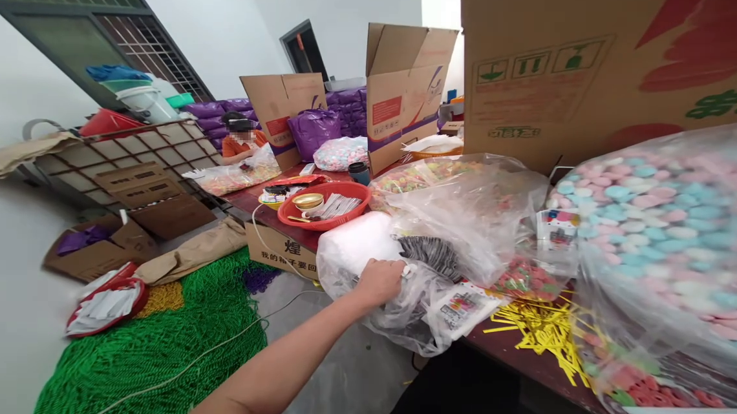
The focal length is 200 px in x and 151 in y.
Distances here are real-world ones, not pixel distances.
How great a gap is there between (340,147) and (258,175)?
0.55 metres

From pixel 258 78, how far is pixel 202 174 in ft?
2.56

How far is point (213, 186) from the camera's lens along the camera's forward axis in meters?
1.06

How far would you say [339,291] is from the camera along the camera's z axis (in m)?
0.41

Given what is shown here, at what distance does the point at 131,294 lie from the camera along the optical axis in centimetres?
97.5

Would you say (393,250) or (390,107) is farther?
(390,107)

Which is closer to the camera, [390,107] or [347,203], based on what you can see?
[347,203]

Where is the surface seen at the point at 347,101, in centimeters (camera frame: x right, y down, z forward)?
(-25.0, -164.0, 231.8)

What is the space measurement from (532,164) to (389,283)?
0.61 metres

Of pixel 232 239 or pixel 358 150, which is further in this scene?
pixel 232 239

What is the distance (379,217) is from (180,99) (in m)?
2.56

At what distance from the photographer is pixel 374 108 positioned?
2.285 feet

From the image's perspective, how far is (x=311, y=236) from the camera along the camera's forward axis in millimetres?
605

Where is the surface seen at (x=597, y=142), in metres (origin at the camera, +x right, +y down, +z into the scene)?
(0.525, -0.197, 0.497)

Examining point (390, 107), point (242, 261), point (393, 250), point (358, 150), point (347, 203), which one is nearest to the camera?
point (393, 250)

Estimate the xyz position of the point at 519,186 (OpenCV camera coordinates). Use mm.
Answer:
(426, -80, 603)

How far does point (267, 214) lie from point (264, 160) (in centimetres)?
65.6

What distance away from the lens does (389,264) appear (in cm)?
40.0

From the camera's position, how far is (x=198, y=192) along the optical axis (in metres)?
2.16

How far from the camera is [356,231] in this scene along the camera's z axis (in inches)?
19.98

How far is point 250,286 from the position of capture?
115.8cm

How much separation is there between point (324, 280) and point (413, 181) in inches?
16.91

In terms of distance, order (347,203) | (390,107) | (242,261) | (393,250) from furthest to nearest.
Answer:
1. (242,261)
2. (390,107)
3. (347,203)
4. (393,250)
